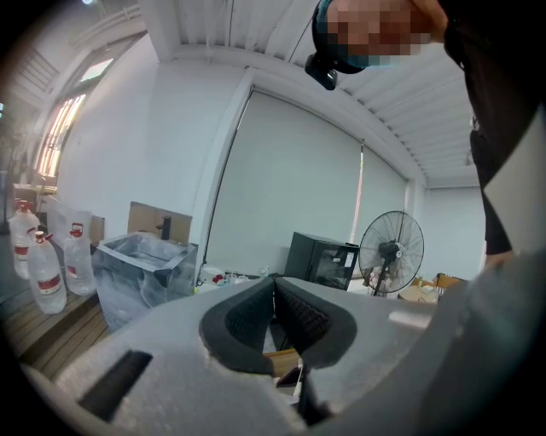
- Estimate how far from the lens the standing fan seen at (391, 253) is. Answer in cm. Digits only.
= 97.1
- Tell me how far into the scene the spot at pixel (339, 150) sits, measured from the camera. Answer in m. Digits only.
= 1.558
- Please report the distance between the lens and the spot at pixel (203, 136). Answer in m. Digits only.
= 0.934
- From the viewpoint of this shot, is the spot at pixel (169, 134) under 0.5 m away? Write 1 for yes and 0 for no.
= 0
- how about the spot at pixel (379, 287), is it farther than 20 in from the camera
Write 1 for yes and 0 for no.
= 1
